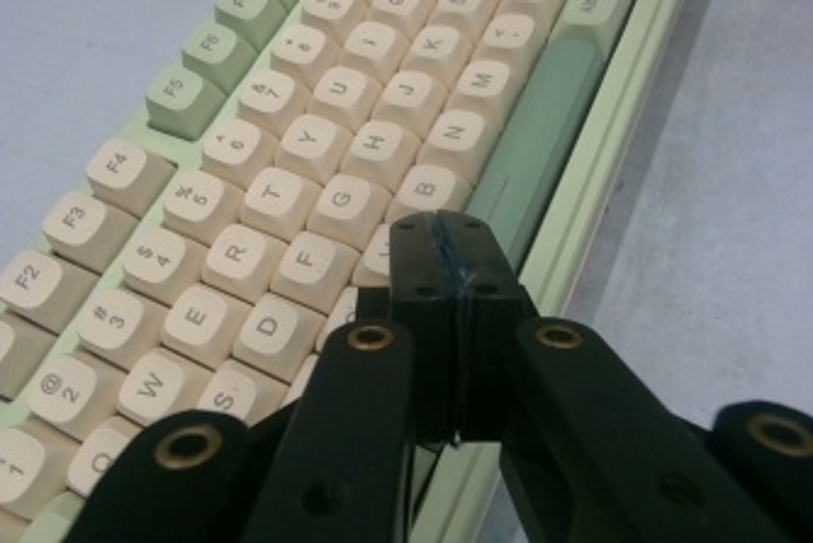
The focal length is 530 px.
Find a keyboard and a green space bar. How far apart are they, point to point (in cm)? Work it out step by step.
Keyboard: at (337, 115), depth: about 14.9 cm
Green space bar: at (514, 186), depth: about 12.9 cm
Difference across the image: about 5.2 cm
Depth difference = 14.9 - 12.9 = 2.0 cm
Distance = sqrt(difference across the image^2 + depth difference^2) = sqrt(5.2^2 + 2.0^2) = 5.6 cm
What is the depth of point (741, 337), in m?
0.131
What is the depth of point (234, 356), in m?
0.127
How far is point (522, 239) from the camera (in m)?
0.127
